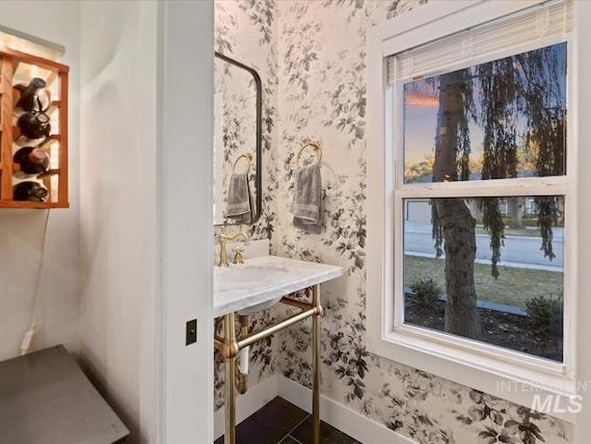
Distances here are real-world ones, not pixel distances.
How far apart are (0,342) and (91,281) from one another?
0.28 metres

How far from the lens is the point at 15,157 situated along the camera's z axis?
790 millimetres

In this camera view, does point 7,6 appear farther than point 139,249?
Yes

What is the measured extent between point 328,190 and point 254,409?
136 cm

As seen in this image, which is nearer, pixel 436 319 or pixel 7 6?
pixel 7 6

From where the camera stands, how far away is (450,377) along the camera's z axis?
1283mm

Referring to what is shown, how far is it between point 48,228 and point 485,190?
1664mm

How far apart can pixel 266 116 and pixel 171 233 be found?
138 cm

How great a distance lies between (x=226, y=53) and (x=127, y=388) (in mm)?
1617

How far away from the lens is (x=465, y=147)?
1.35m

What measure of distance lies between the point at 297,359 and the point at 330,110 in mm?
1507

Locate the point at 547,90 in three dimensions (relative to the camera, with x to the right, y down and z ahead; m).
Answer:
(1.00, -0.52, 1.17)

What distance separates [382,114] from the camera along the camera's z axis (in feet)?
4.79

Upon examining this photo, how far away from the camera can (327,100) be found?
1682 millimetres

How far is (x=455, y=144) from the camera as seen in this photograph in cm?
138

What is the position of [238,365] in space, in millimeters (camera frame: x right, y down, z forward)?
(-281, 705, 1435)

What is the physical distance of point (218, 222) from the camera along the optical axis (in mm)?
1591

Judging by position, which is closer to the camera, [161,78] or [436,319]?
[161,78]

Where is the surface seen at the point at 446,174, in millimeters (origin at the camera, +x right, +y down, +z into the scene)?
(717, -227, 1403)

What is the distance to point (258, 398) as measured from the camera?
69.2 inches

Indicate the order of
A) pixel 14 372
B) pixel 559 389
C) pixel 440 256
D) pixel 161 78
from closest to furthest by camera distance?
1. pixel 161 78
2. pixel 14 372
3. pixel 559 389
4. pixel 440 256

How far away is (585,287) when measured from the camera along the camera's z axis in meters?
0.64

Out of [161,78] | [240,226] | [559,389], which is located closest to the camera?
[161,78]
